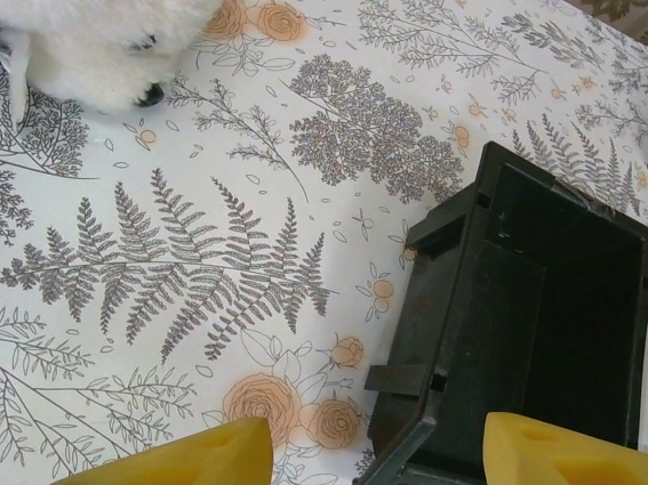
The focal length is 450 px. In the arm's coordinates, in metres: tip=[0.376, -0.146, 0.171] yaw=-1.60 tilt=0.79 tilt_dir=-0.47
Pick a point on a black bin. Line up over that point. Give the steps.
Black bin: at (456, 287)
Where the gripper would land: (259, 408)
Error right in the picture ≈ 0.071 m
Error up in the picture ≈ 0.053 m
Picture right, in the arm's axes = (cos(yaw), sin(yaw)) = (cos(-1.60), sin(-1.60)) = (-0.029, -1.000)
Picture up, in the arm's axes = (-sin(yaw), cos(yaw)) = (1.000, -0.029)
Move = error right · picture right + error up · picture up = 0.071 · (-0.029, -1.000) + 0.053 · (1.000, -0.029) = (0.051, -0.073) m
Target = tip + move = (0.376, -0.146) + (0.051, -0.073) = (0.427, -0.219) m
Distance to move = √(0.051² + (-0.073)²) = 0.089 m
Lined up to begin with (within 0.02 m)? 0.089 ≥ 0.02, so no
